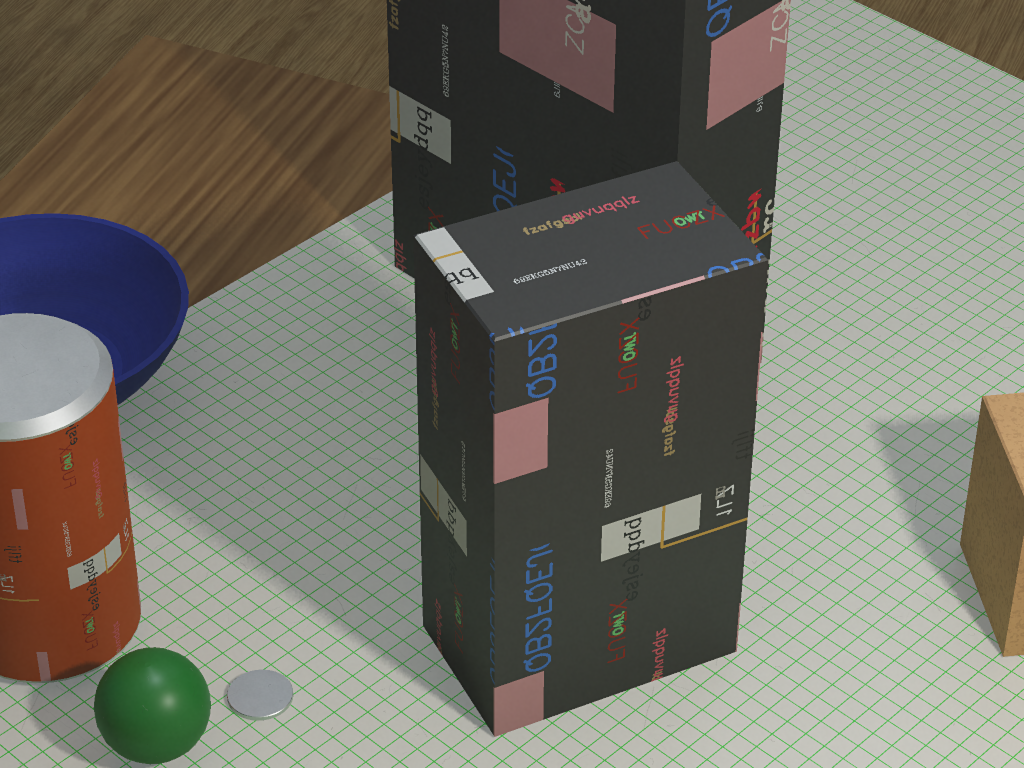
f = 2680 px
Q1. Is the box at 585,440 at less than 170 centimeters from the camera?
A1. Yes

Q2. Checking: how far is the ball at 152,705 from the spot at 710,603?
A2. Around 19.8 centimeters, point to point.

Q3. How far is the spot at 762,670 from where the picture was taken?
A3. I'd say 96.2 centimeters.

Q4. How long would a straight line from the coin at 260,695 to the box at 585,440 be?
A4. approx 16.7 centimeters

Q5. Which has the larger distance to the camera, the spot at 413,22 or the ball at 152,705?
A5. The spot at 413,22, by depth.

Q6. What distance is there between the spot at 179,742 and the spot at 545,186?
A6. It's about 27.1 centimeters.

